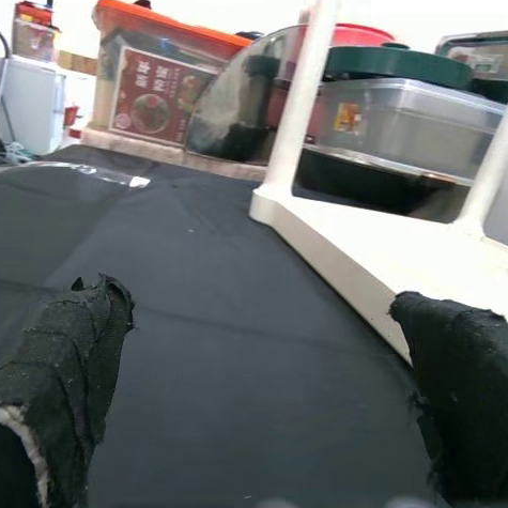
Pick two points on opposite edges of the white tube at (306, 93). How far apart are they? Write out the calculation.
True span ≈ 3.3 cm
Endpoints: (290, 89), (316, 96)
Span in the image = √((316 − 290)² + (96 − 89)²) = 27 px
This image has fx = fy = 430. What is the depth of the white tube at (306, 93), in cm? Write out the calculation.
Distance from the camera = focal length × true span ÷ span in the image = 430 × 3.3 ÷ 27 = 52.6 cm
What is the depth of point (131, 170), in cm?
67.1
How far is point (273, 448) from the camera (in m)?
0.19
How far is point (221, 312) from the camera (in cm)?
30.3
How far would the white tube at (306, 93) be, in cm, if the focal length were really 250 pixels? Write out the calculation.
Distance from the camera = focal length × true span ÷ span in the image = 250 × 3.3 ÷ 27 = 30.6 cm
